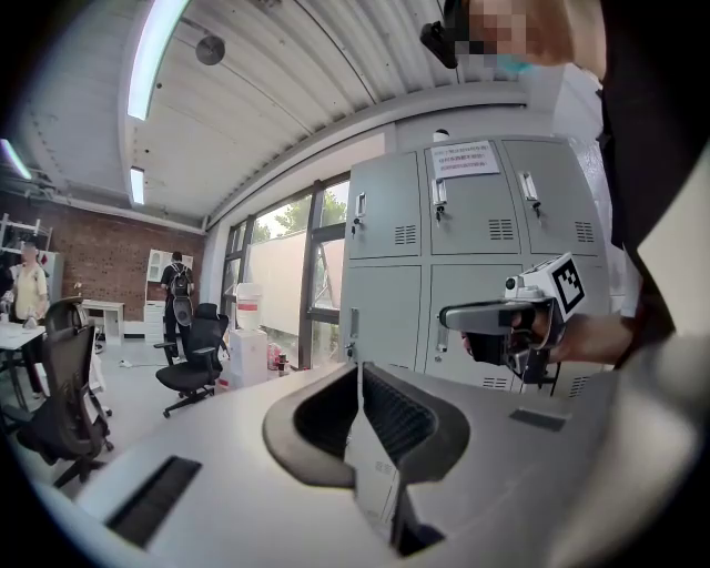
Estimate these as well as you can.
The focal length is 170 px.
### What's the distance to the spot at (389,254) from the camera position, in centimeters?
55.2 cm.

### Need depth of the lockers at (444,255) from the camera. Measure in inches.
18.4 in.

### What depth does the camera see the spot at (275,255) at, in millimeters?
2132 mm.

